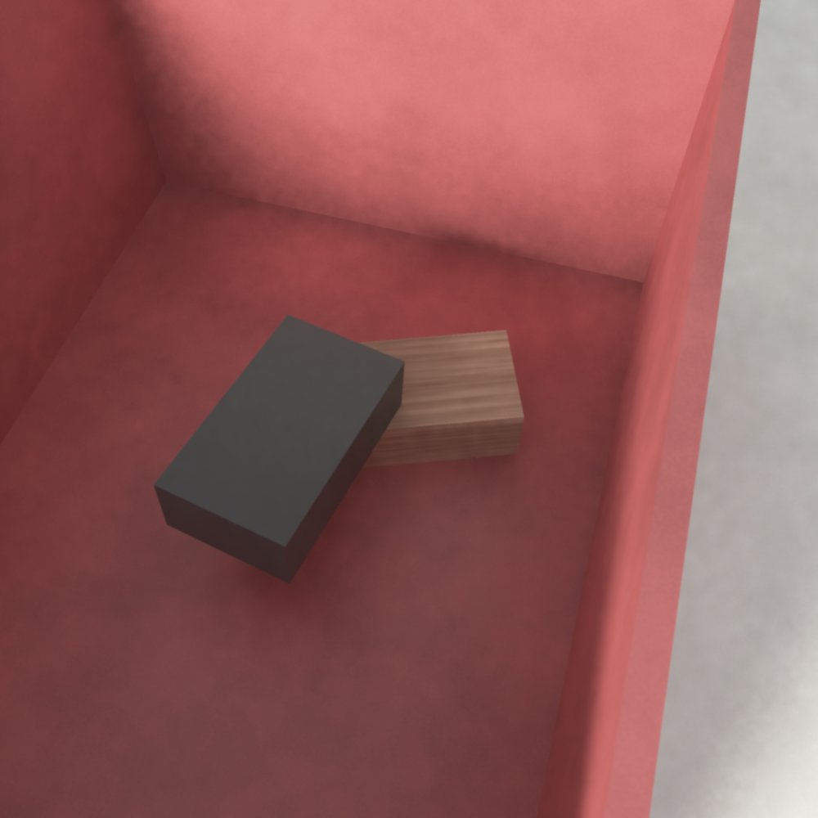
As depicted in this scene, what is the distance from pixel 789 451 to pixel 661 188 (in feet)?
0.461

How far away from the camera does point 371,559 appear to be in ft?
1.300

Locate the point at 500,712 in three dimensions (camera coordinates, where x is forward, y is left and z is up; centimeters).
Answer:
(36.0, -3.7, -12.2)

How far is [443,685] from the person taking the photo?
366 mm

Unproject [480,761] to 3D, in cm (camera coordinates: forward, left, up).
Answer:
(35.0, -2.8, -13.8)

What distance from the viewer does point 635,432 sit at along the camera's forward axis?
0.318 metres

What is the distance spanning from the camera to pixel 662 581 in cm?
21.4

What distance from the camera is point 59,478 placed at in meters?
0.419

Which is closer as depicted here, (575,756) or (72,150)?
(575,756)

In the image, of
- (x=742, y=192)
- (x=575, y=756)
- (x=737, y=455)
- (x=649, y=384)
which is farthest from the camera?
(x=742, y=192)

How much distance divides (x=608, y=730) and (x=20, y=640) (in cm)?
27.1

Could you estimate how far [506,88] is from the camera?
0.407 m

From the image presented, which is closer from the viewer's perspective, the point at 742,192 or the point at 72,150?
the point at 72,150

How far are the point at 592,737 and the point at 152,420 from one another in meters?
0.279

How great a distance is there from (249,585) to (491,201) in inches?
9.05

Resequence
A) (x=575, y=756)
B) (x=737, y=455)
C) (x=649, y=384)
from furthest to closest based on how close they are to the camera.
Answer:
(x=737, y=455), (x=649, y=384), (x=575, y=756)

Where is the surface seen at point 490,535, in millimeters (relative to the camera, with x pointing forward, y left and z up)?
(402, -37, -57)

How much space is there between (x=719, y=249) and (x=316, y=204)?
28.6 cm

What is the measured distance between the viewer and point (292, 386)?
36.6 cm

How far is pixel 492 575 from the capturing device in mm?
392

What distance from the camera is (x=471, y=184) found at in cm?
46.1

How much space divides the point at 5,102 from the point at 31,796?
0.922 feet

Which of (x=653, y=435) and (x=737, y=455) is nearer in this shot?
(x=653, y=435)
